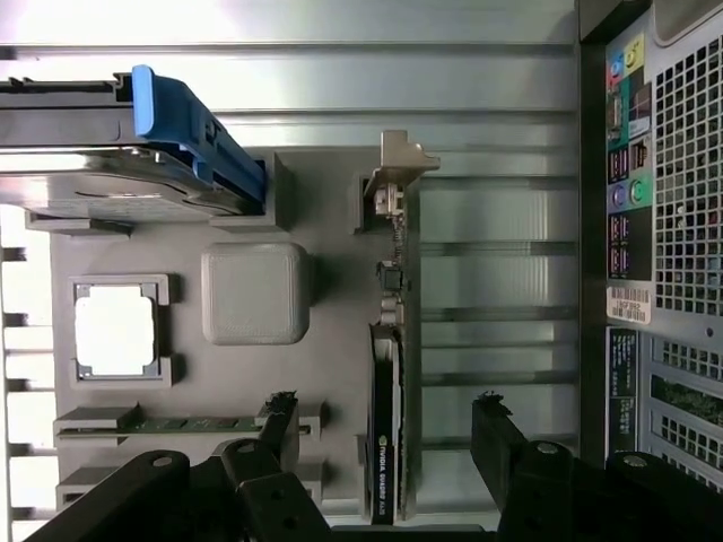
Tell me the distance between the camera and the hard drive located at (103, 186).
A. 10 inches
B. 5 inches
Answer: B
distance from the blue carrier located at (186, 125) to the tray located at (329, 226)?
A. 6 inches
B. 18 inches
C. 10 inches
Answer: A
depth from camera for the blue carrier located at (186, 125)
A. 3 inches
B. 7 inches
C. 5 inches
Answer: C
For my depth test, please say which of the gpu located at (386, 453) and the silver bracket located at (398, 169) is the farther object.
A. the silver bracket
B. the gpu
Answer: B
